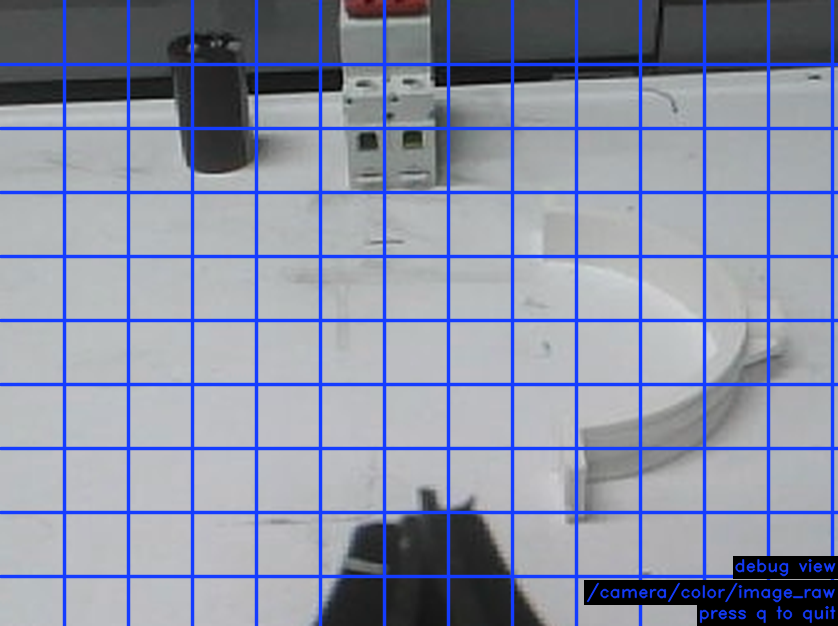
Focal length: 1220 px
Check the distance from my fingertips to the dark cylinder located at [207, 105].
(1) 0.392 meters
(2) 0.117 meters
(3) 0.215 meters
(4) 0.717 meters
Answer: (1)
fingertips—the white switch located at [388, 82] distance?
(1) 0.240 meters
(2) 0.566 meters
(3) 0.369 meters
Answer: (3)
